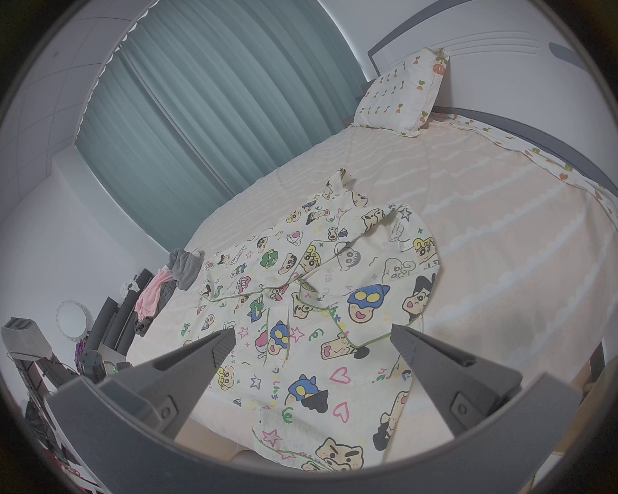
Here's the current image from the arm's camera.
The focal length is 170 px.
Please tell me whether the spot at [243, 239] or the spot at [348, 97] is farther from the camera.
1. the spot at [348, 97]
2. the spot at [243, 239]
1

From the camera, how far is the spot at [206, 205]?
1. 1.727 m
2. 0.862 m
1

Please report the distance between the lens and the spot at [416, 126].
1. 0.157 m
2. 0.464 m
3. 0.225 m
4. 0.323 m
2

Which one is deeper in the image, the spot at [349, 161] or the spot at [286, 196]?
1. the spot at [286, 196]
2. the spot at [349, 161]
1

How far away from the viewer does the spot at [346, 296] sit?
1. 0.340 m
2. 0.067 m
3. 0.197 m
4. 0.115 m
3

